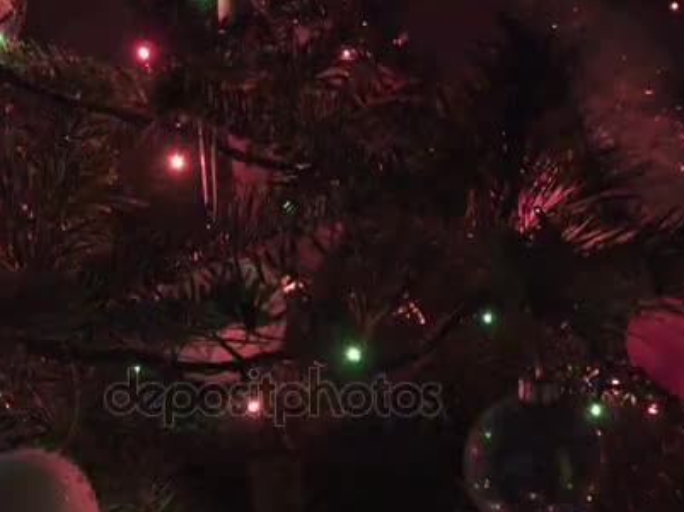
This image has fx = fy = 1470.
The round bauble near (533, 465) appears at a camera distance of 27 in.
